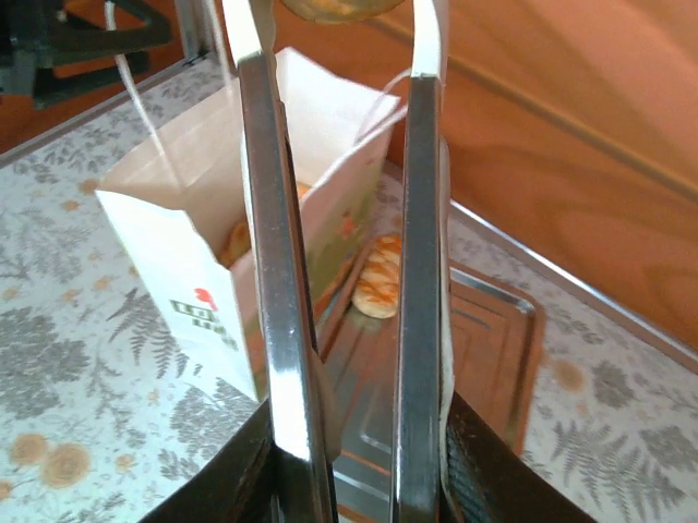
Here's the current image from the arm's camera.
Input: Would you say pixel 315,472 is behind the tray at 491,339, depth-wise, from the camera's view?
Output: No.
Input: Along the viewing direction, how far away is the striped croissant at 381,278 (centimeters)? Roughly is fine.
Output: 51 cm.
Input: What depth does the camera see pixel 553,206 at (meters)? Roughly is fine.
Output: 0.59 m.
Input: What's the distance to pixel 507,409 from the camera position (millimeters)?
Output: 499 mm.
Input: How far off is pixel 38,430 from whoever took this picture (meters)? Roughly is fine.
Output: 0.42 m.
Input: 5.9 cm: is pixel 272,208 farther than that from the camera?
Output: Yes.
